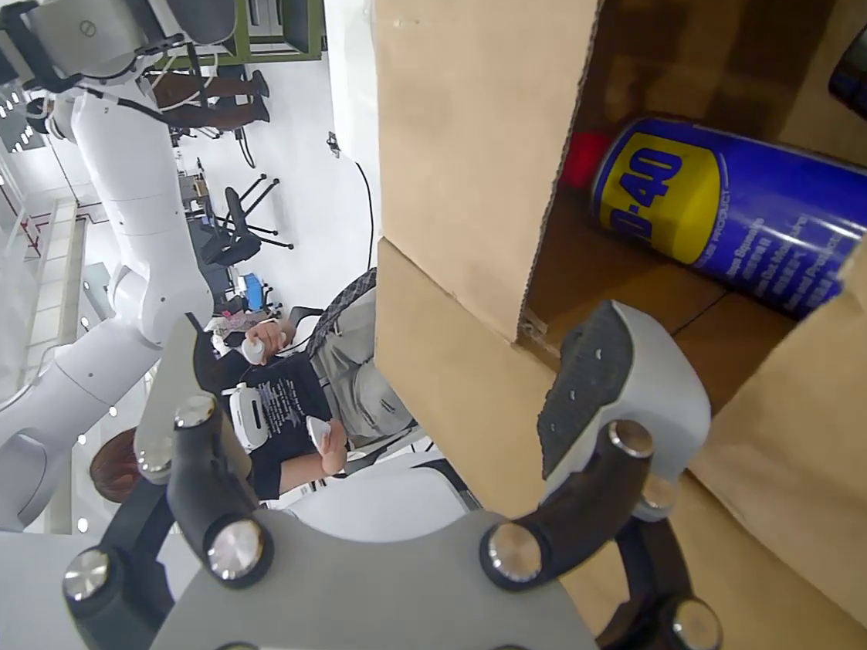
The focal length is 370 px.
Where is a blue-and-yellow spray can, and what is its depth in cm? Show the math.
Position in the image: (730, 211)
Opposite edges: (699, 271), (760, 142)
Size in pixels = sqrt((760 - 699)**2 + (271 - 142)**2) = 143 px
Actual size ~ 5.9 cm
Depth = focal length * actual size / size in pixels = 370 * 5.9 / 143 = 15.3 cm
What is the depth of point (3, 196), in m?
4.681
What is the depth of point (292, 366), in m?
1.161
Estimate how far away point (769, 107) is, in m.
0.162
